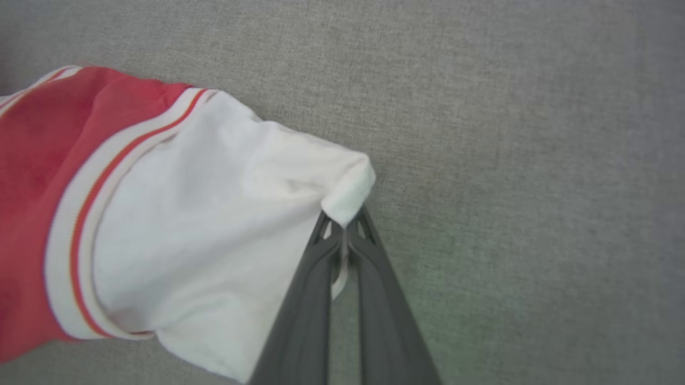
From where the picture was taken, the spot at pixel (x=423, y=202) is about 11.7 cm away.
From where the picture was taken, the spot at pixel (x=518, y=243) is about 11.1 cm away.
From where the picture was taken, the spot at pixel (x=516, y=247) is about 11.1 cm away.
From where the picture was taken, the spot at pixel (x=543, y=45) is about 12.3 cm away.
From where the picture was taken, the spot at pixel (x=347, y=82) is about 12.9 cm away.
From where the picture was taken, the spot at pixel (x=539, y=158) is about 11.5 cm away.
